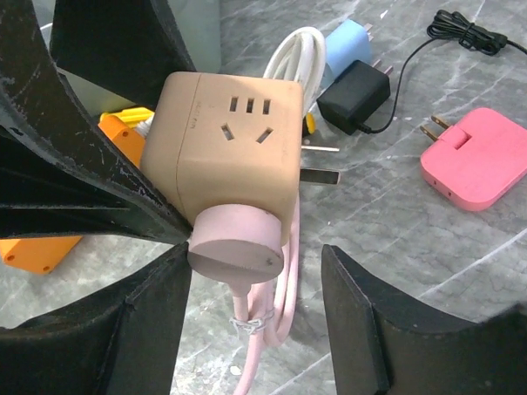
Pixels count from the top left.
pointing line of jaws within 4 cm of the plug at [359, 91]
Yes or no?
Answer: no
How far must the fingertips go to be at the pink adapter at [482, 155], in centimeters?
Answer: 18.7
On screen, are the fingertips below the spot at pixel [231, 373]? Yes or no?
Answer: no
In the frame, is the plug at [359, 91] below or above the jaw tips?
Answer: above
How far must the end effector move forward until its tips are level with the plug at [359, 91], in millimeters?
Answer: 175
